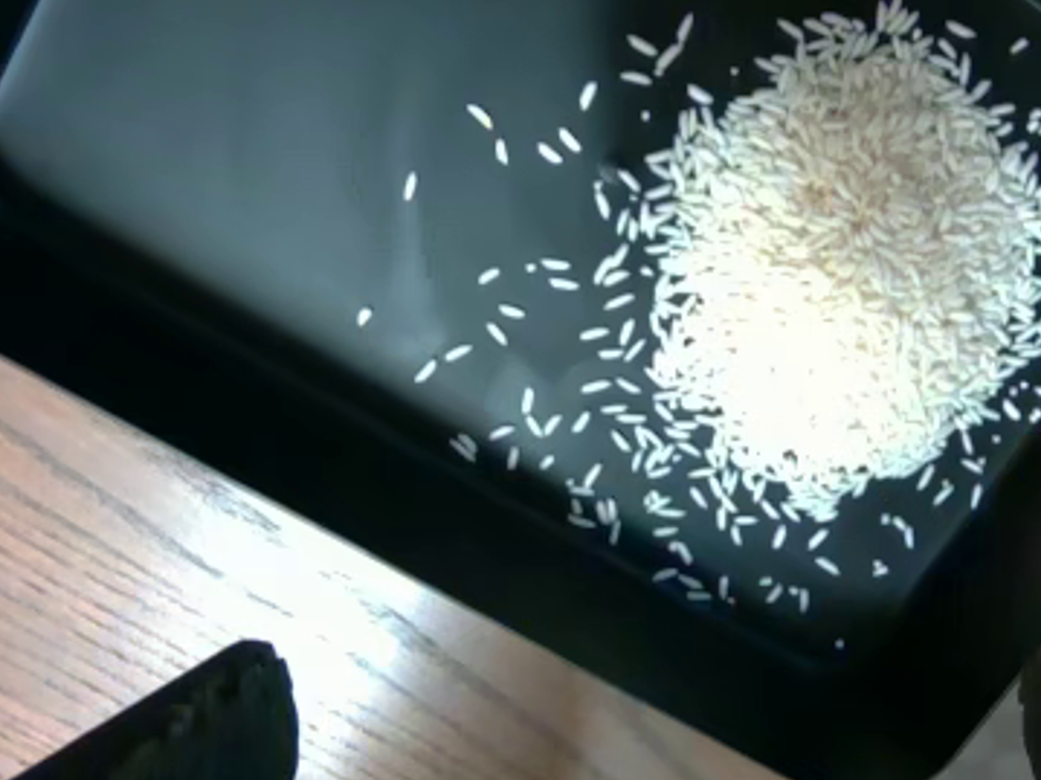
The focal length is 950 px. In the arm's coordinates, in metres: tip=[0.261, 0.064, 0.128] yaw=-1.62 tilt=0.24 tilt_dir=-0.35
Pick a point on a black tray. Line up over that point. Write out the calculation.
Black tray: pixel (102, 175)
Where the gripper would land: (609, 370)
Error right in the image ≈ -0.113 m
Error up in the image ≈ 0.044 m
Image right, in the arm's axes = (cos(yaw), sin(yaw)) = (cos(-1.62), sin(-1.62)) = (-0.049, -0.999)
Image up, in the arm's axes = (-sin(yaw), cos(yaw)) = (0.999, -0.049)
Move = error right × image right + error up × image up = -0.113 × (-0.049, -0.999) + 0.044 × (0.999, -0.049) = (0.049, 0.111) m
Goal = tip + move = (0.261, 0.064) + (0.049, 0.111) = (0.310, 0.175) m
Distance to move = √(0.049² + 0.111²) = 0.121 m
Lined up before the move (within 0.02 m)? 0.121 ≥ 0.02, so no
